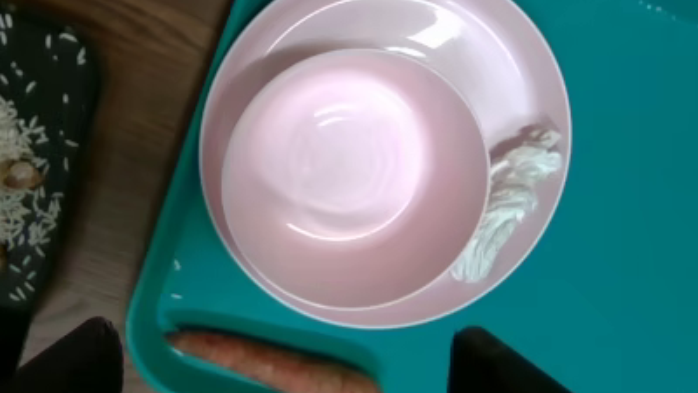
**Question:** Are my finger tips less than 9.3 cm off from the pink bowl located at <353, 184>? Return a boolean.
**Answer:** False

**Question:** the plate located at <412, 7> less than 50 cm from the end effector fingertips
Return a boolean.
**Answer:** True

**Question:** You're trying to reach the teal tray located at <695, 68>. Move left or right?
**Answer:** Right.

**Question:** Give the fingertip-relative position of the carrot located at <318, 383>, gripper frame. Answer in centimetres.
**Answer:** Right: 1.7 cm; down: 17.4 cm; forward: 14.6 cm.

**Question:** If the end effector travels 30 cm straight along where it's pointed, does it stop short of the teal tray located at <695, 68>? Return a boolean.
**Answer:** False

